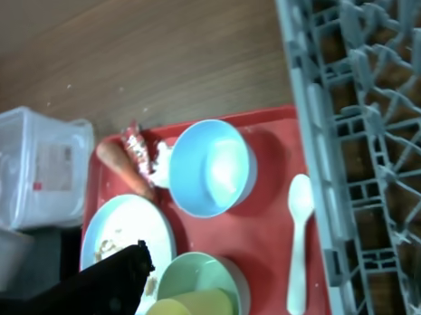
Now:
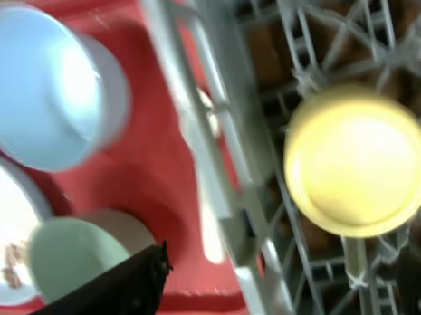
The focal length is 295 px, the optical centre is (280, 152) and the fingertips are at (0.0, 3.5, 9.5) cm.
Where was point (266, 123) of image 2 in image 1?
[351, 204]
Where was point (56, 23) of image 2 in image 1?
[232, 127]
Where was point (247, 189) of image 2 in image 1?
[338, 240]
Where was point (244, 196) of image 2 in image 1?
[337, 243]
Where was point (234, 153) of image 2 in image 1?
[332, 215]
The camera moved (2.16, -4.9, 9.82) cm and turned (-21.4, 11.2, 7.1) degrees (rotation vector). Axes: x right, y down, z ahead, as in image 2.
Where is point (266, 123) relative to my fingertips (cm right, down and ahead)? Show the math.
Same point in image 1: (351, 204)
Lens distortion: small
Corrected for the turn = (351, 204) rotated by (21.4, -11.2, -7.1) degrees = (291, 87)
Disparity in y = 87 - 123 = -36 px
Pixels from centre = 87 - 152 = -65 px
Depth = (focal length * move down - pixels from centre * move ahead) / disparity = (295 * (-4.9) - (-65) * 9.82) / (-36) = (-1445.5 - (-638.3)) / (-36) = -807.2 / (-36) = 22.4 cm
Right of the camera = (x - centre x) * depth / focal length = (266 - 280) * 22.4 / 295 = -1.1 cm
Down from the camera = (y - centre y) * depth / focal length = (123 - 152) * 22.4 / 295 = -2.2 cm
Offset = (right, down, depth) - fingertips = (-1.1, -2.2, 22.4) - (0.0, 3.5, 9.5) = (-1.1, -5.7, 12.9) cm
Is that point where the fingertips would close? no
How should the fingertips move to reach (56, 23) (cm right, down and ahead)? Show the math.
Same point in image 1: (232, 127)
Lens distortion: small
Corrected for the turn = (232, 127) rotated by (21.4, -11.2, -7.1) degrees = (150, 13)
Disparity in x = 150 - 56 = 94 px
Pixels from centre = 150 - 280 = -130 px
Depth = (focal length * move right - pixels from centre * move ahead) / disparity = (295 * 2.16 - (-130) * 9.82) / 94 = (637.2 - (-1276.6)) / 94 = 1913.8 / 94 = 20.4 cm
Right of the camera ~ -15.7 cm
Down from the camera ~ -9.1 cm
Offset = (right, down, depth) - fingertips = (-15.7, -9.1, 20.4) - (0.0, 3.5, 9.5) = (-15.7, -12.6, 10.9) cm
Is that point where the fingertips would close? no
